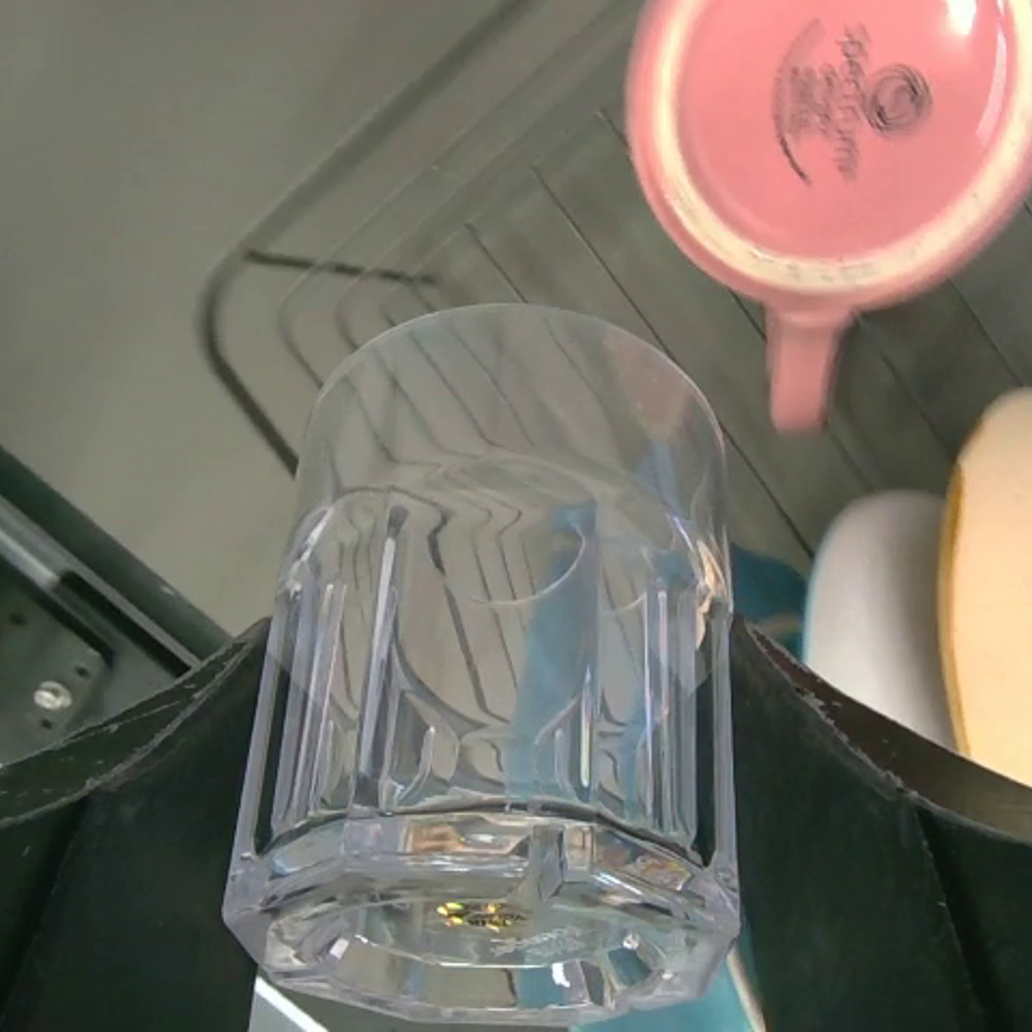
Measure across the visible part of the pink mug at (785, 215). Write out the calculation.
Physical span ~ 7.2 cm
Opposite edges: (656, 215), (1009, 215)
Apparent span = 1009 - 656 = 353 px
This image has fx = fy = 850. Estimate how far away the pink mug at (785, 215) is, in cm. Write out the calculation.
Depth = focal length * physical span / apparent span = 850 * 7.2 / 353 = 17.3 cm
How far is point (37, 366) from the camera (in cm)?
37.9
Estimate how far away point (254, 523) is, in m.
0.381
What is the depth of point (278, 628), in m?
0.117
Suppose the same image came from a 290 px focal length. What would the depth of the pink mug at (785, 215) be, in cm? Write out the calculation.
Depth = focal length * physical span / apparent span = 290 * 7.2 / 353 = 5.9 cm
